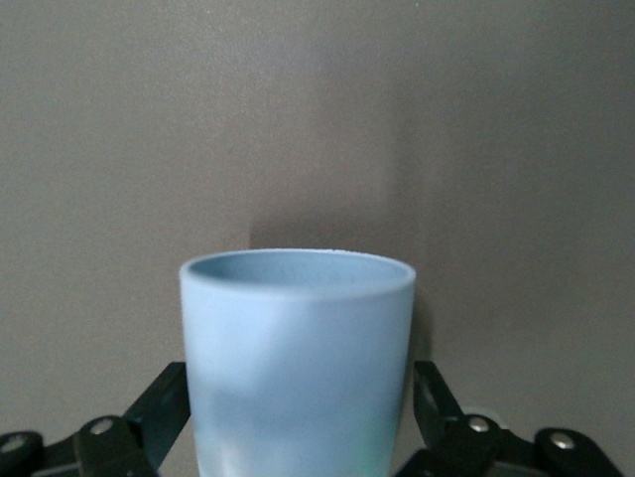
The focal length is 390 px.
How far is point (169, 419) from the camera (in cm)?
13.0
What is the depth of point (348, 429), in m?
0.117
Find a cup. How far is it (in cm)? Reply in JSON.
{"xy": [296, 333], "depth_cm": 10.6}
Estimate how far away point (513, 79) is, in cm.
17.2
